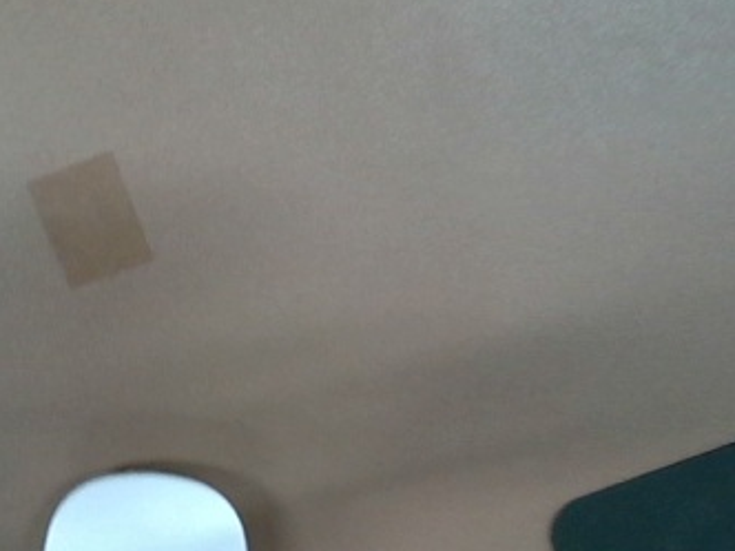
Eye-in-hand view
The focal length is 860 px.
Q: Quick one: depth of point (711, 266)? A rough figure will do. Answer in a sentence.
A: It's roughly 25 centimeters from the lens.
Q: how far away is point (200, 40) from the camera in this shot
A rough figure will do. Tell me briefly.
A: 22 centimeters from the camera.
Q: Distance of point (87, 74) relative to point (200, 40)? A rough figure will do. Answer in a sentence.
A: They're about 3 centimeters apart.
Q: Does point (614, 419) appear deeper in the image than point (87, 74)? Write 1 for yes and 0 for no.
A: 1
